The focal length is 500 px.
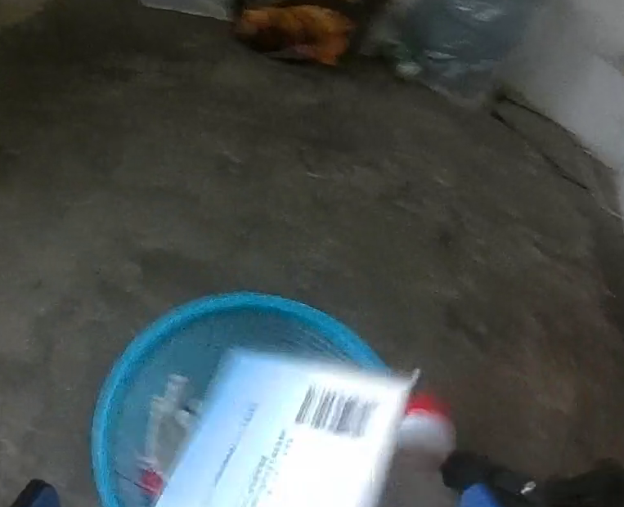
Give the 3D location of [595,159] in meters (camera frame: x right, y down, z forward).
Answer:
(0.843, -0.317, 1.321)

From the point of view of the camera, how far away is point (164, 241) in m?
0.664

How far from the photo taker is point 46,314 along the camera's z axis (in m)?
0.551

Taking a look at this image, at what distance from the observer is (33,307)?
549 millimetres

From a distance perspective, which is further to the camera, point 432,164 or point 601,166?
point 601,166

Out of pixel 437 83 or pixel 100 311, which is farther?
pixel 437 83

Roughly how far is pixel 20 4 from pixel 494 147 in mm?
1062

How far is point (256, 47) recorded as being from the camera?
3.105 ft

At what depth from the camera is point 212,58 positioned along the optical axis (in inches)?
36.05

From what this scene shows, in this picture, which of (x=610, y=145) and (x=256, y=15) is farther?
(x=610, y=145)

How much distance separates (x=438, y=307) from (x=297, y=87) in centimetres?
49.2

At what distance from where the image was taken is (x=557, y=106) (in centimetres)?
127.3

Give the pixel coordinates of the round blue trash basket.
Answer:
[124, 391]

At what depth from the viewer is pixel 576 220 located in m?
1.086

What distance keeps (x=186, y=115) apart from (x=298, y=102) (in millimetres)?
220

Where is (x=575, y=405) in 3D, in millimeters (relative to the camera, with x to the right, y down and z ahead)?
(479, 245, 787)

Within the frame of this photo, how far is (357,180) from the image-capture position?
85.7 centimetres

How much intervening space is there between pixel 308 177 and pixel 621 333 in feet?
2.440
